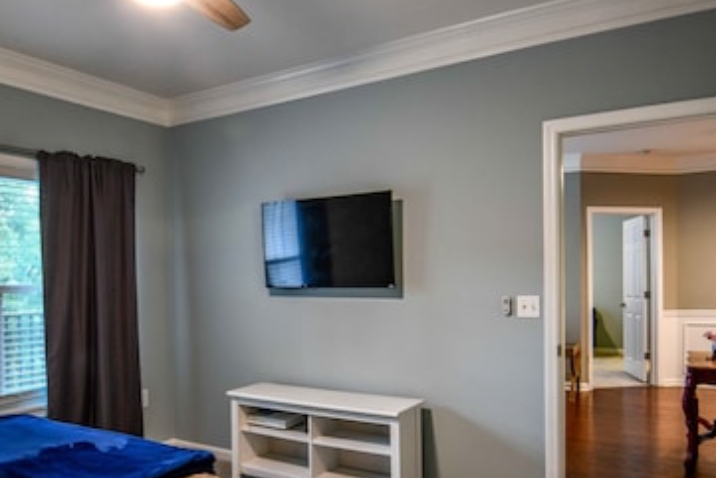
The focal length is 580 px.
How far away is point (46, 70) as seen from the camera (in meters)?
3.66

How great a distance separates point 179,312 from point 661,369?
5702mm

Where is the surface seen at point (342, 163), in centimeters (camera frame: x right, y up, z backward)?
(-11, 46, -374)

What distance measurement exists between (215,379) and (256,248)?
3.41 feet

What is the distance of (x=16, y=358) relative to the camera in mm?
3493

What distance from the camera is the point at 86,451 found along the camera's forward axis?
206cm

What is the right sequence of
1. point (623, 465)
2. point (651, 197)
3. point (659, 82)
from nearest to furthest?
1. point (659, 82)
2. point (623, 465)
3. point (651, 197)

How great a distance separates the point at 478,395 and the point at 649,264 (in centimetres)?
505

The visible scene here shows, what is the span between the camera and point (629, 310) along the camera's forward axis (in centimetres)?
785

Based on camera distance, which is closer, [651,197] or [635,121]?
[635,121]

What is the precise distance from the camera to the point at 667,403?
19.7ft

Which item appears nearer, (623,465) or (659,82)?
(659,82)

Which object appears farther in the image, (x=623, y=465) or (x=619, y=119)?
(x=623, y=465)

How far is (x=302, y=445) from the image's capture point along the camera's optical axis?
373cm

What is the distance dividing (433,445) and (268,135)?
229 cm

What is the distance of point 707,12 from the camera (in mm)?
2803

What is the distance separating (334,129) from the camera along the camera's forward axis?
3.78 metres

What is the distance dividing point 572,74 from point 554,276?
102cm

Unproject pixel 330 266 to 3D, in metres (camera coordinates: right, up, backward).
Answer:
(-0.18, -0.18, -3.66)

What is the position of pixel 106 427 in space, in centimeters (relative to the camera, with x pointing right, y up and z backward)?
(-166, -124, -368)

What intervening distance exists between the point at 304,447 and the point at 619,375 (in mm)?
5477

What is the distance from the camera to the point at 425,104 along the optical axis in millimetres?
3457

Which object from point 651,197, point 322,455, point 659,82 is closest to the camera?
point 659,82
